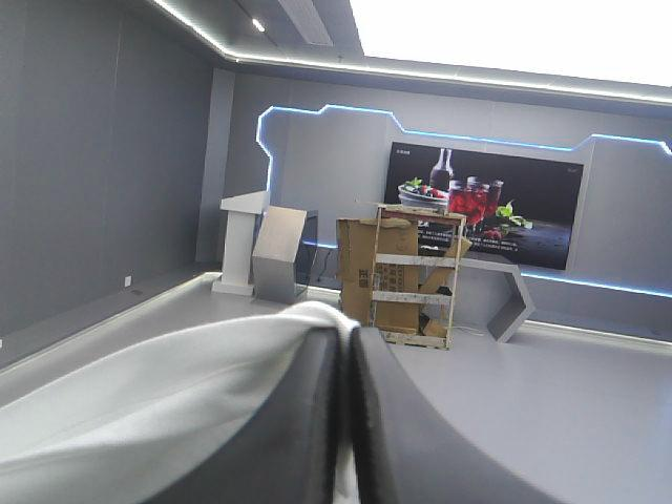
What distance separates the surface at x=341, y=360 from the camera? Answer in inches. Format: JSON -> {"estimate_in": 4.2}
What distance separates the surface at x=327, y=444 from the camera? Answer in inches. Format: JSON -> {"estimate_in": 2.9}
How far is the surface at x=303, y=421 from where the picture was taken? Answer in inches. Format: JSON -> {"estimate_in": 3.1}
